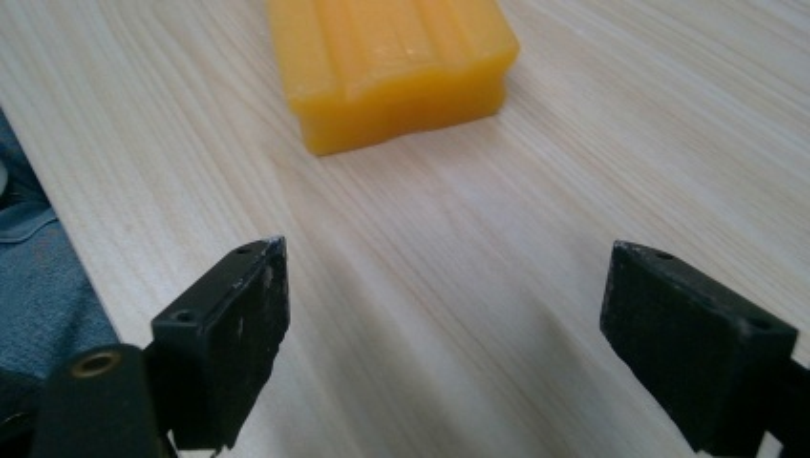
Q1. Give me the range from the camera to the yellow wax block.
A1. Roughly 12.3 cm.

